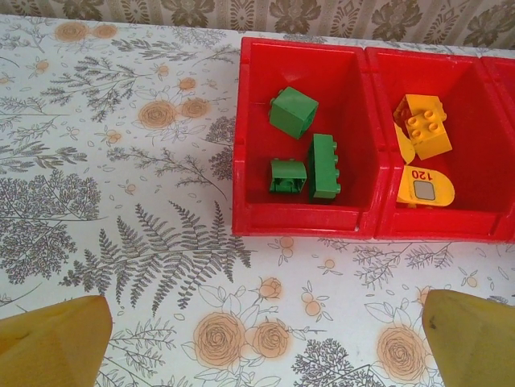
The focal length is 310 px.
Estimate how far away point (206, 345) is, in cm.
24.3
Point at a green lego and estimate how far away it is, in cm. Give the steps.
Location: (292, 112)
Edges: (281, 130), (301, 93)
Span in pixels = sqrt((301 - 281)**2 + (130 - 93)**2) = 42 px
True span ~ 4.3 cm
Depth = focal length * true span / span in pixels = 310 * 4.3 / 42 = 31.7 cm
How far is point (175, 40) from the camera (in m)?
0.405
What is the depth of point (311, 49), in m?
0.300
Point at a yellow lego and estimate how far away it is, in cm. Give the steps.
Location: (426, 131)
Edges: (420, 113), (435, 155)
Span in pixels = sqrt((435 - 420)**2 + (155 - 113)**2) = 45 px
True span ~ 4.7 cm
Depth = focal length * true span / span in pixels = 310 * 4.7 / 45 = 32.4 cm
